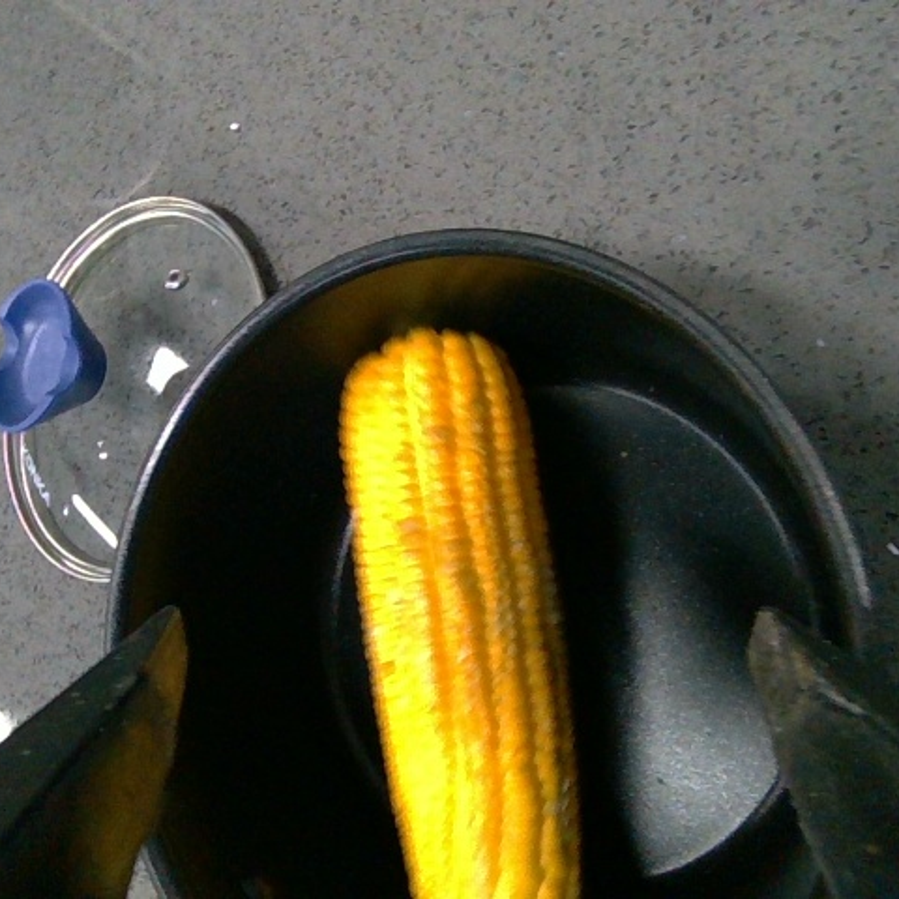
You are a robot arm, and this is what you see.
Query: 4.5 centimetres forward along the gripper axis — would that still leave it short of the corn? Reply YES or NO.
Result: YES
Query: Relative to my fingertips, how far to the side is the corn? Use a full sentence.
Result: The horizontal offset in the image from the tool tip to the corn is 0.7 centimetres right.
